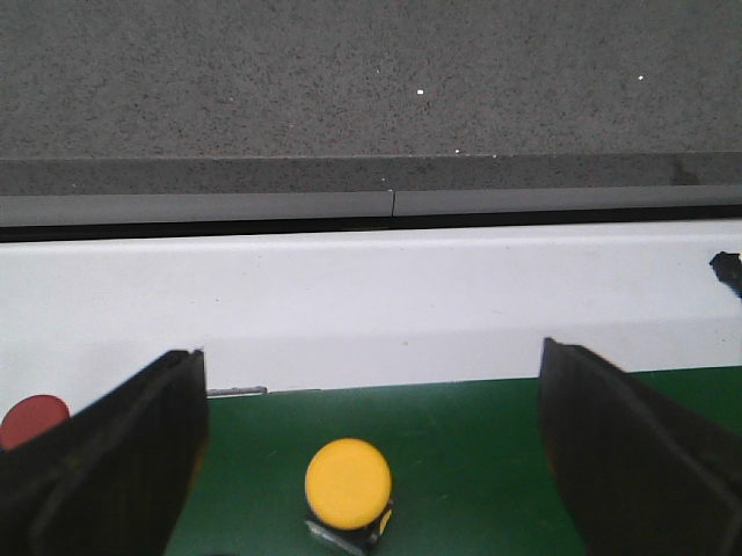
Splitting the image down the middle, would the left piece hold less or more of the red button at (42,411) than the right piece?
More.
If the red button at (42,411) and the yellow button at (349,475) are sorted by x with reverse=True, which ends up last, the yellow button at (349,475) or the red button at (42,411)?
The red button.
